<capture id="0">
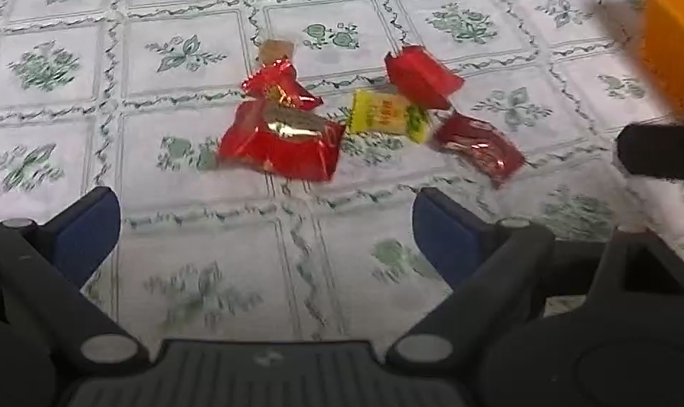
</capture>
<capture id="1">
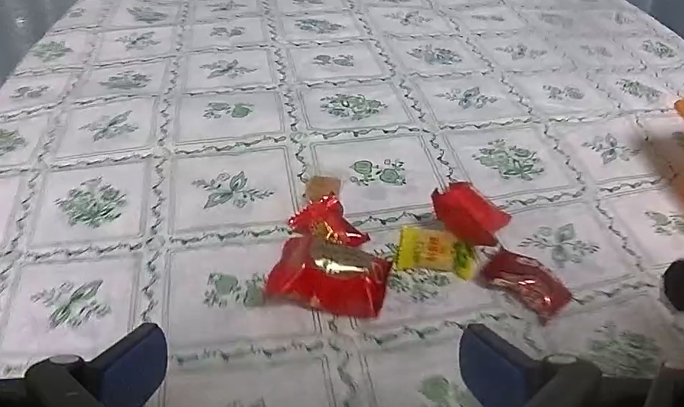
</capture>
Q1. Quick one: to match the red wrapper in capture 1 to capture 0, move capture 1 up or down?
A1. up

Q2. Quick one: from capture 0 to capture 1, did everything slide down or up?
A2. down

